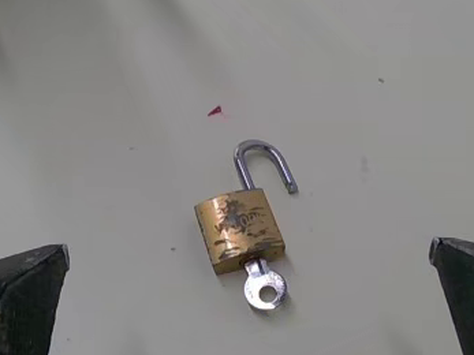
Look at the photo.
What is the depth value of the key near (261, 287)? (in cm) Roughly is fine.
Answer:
17 centimeters
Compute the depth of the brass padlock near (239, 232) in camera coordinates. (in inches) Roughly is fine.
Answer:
7 inches
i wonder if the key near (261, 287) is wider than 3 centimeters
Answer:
No
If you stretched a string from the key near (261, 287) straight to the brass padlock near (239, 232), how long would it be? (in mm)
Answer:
19 millimeters
